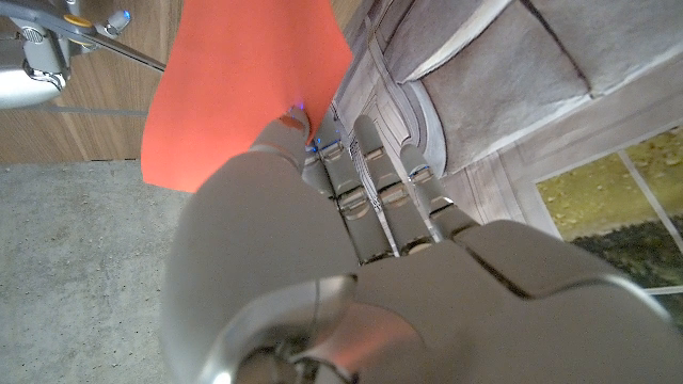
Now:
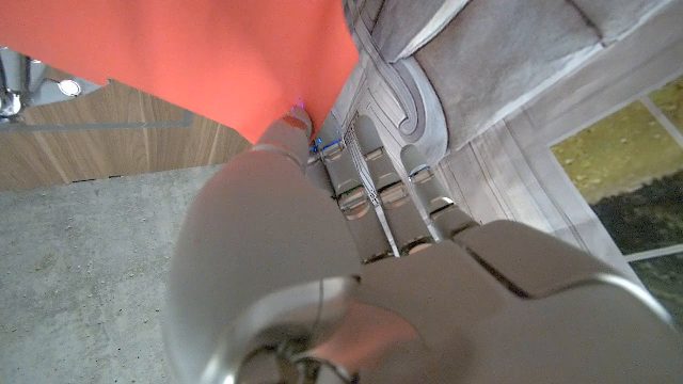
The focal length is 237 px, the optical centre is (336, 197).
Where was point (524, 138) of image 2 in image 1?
[514, 171]
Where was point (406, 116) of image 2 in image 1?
[409, 135]
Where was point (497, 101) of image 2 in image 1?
[494, 134]
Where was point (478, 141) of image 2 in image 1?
[473, 168]
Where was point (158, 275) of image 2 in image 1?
[162, 257]
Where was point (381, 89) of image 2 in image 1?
[388, 106]
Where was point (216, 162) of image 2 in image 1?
hidden
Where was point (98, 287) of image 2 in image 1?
[106, 262]
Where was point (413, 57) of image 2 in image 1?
[420, 81]
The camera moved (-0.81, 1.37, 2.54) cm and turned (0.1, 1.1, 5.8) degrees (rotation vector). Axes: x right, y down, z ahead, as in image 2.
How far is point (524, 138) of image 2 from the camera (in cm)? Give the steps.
Same point in image 1: (514, 171)
Lens distortion: small
Corrected for the turn = (514, 171) rotated by (-0.1, -1.1, -5.8) degrees = (504, 154)
Disparity in x = 504 - 524 = -20 px
Pixels from centre = 504 - 336 = 168 px
Depth = (focal length * move right - pixels from centre * move ahead) / disparity = (237 * (-0.81) - 168 * 2.54) / (-20) = (-191.97 - 426.72) / (-20) = -618.69 / (-20) = 30.9 cm
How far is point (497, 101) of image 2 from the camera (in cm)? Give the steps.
Same point in image 1: (494, 134)
Lens distortion: small, but non-square pixels can throw off triangulation
Depth by eye: about 33.3 cm
